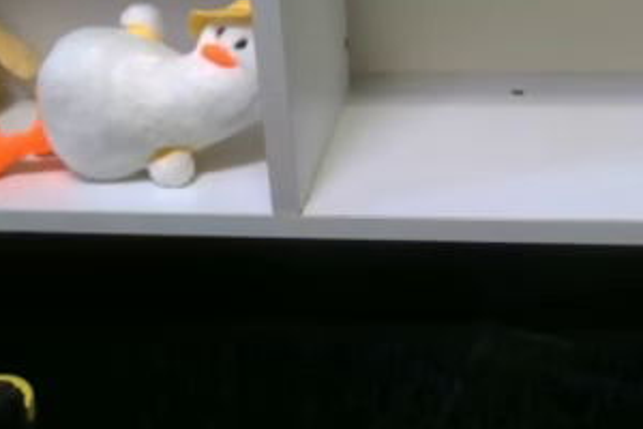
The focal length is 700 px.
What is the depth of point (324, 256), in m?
0.45
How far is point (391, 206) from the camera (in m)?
0.33
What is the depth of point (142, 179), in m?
0.36
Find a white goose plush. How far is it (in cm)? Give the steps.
Location: (142, 101)
Endpoints: (97, 28), (106, 178)
Apparent span = sqrt((106 - 97)^2 + (178 - 28)^2) = 150 px
Real span ≈ 7.4 cm
Depth = focal length * real span / apparent span = 700 * 7.4 / 150 = 34.5 cm
